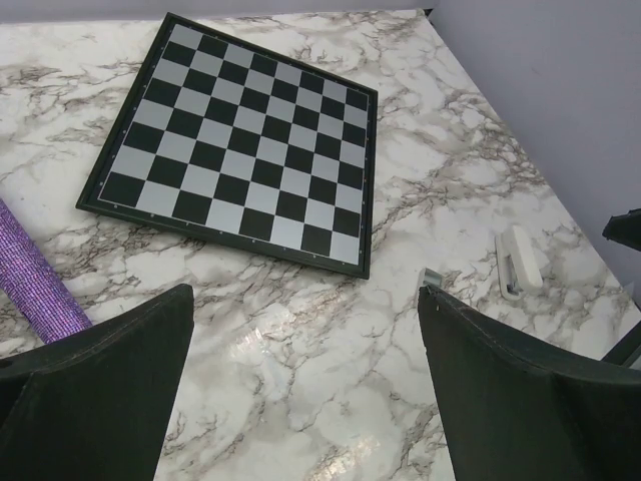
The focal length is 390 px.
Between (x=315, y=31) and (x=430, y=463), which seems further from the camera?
(x=315, y=31)

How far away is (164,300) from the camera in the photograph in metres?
0.125

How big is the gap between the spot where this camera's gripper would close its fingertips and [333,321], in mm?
304

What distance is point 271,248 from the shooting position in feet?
1.422

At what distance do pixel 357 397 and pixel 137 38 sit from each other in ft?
1.737

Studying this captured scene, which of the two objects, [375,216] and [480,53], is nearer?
[375,216]

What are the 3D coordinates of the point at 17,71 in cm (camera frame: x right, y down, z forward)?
(-34.4, -19.5, 43.7)

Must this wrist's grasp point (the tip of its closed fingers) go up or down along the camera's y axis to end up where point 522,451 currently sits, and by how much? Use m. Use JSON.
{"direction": "down", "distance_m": 0.020}

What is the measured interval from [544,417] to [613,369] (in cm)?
1.8

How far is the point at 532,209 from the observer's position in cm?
65.1

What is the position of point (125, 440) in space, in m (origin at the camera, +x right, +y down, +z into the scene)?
(-0.050, 0.049, 0.097)

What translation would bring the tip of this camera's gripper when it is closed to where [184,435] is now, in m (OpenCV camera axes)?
(-0.118, 0.152, 0.201)

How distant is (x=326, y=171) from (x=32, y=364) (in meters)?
0.447

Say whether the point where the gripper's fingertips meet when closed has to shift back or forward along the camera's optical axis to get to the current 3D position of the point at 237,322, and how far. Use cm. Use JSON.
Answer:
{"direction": "forward", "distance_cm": 25.9}

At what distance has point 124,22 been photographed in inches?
20.43

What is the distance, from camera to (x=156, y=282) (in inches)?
15.59

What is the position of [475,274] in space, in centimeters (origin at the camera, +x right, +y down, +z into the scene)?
(21.3, 4.0, 54.9)

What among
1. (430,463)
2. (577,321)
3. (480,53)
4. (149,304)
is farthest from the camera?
(480,53)

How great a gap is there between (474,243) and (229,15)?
0.504 meters

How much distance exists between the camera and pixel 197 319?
1.296 ft

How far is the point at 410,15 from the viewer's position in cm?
77.3

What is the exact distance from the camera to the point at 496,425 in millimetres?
85

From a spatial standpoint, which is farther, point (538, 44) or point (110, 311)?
point (538, 44)

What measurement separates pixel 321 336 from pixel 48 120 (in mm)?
382

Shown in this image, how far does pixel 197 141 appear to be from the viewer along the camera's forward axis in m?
0.456

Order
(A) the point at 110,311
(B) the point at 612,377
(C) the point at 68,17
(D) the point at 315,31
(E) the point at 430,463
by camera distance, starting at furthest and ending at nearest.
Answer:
(D) the point at 315,31, (C) the point at 68,17, (E) the point at 430,463, (A) the point at 110,311, (B) the point at 612,377

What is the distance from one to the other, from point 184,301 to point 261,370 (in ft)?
0.916
